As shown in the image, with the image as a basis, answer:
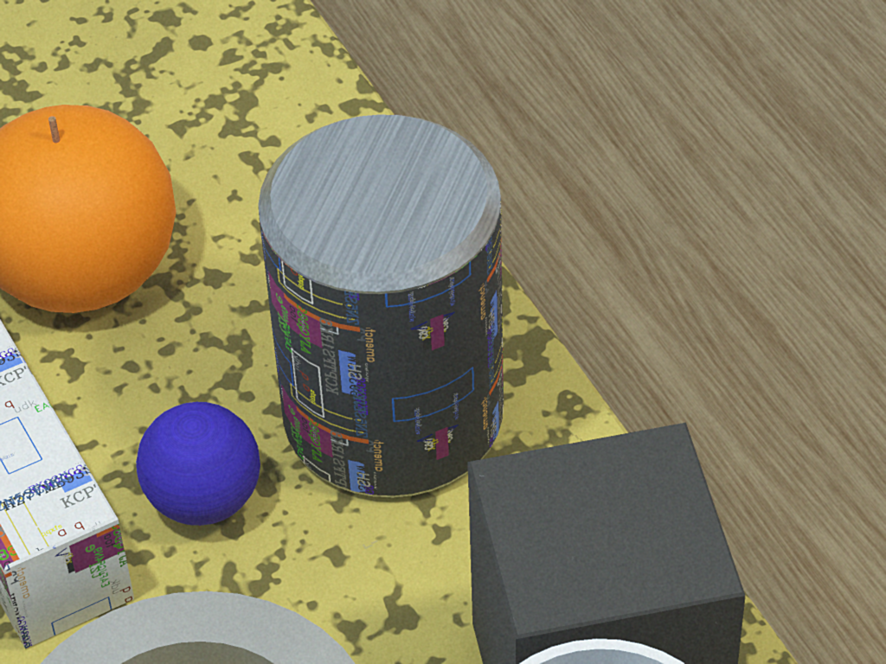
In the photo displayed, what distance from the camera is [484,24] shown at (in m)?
1.942

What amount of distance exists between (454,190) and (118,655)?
17.4 centimetres

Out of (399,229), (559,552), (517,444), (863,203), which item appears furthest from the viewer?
(863,203)

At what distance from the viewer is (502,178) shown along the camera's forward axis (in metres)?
1.839

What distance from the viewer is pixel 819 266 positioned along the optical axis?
1777 millimetres

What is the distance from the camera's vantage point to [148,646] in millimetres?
786

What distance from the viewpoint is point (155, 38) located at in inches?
39.15

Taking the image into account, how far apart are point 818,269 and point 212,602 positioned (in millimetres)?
1041

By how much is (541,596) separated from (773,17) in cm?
127.6

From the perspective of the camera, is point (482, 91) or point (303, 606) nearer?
point (303, 606)

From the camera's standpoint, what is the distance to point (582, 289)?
177.0 centimetres

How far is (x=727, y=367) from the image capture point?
1.722m

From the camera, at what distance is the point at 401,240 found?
0.775m

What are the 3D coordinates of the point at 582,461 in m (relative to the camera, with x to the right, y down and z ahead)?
(0.040, 0.037, 0.750)

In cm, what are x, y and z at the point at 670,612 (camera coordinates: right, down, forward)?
(6.3, 7.8, 71.8)

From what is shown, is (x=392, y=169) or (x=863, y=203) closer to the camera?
(x=392, y=169)

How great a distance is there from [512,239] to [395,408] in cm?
99.7

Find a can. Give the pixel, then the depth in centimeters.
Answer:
(385, 302), 77.1 centimeters
